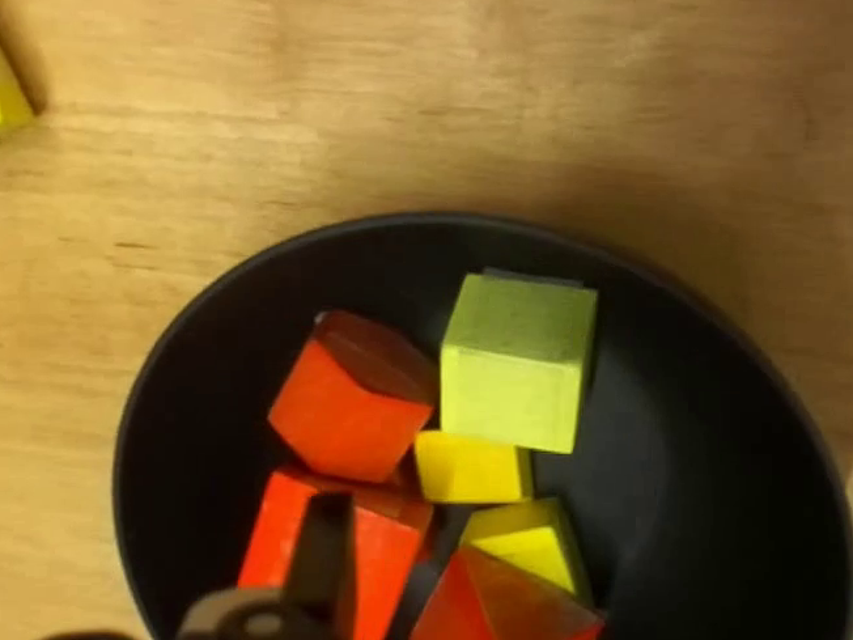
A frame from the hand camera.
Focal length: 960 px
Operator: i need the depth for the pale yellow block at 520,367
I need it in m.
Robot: 0.219 m
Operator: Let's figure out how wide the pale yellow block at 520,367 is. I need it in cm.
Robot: 3.4 cm
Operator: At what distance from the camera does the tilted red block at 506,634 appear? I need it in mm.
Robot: 241 mm
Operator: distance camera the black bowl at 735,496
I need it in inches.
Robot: 9.5 in
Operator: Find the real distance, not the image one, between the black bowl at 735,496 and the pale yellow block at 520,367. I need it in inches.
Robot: 2.7 in
